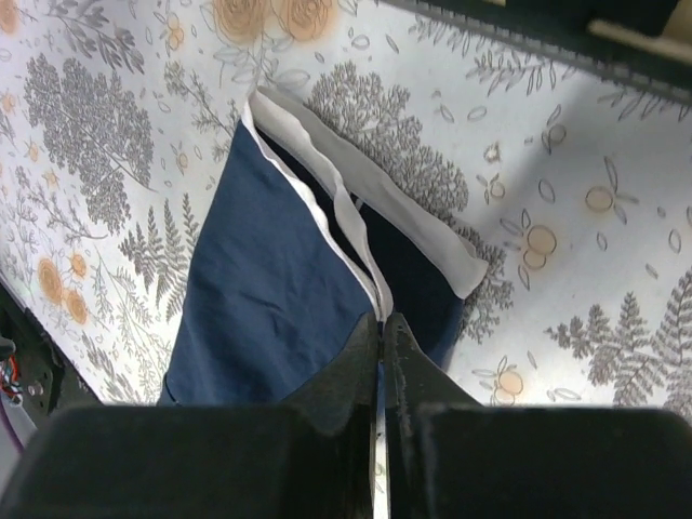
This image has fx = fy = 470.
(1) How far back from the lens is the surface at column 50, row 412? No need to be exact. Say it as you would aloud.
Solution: Eighteen inches
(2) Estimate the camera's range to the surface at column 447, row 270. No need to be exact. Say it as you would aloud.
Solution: Seven inches
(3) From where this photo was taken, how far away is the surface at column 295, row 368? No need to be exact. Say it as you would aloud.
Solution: Ten inches
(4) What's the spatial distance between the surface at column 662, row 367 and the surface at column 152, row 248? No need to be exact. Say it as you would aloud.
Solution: Eleven inches
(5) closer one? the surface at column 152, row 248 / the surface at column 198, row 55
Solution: The surface at column 198, row 55
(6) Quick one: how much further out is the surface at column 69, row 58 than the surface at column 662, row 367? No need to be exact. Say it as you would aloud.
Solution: Seven inches
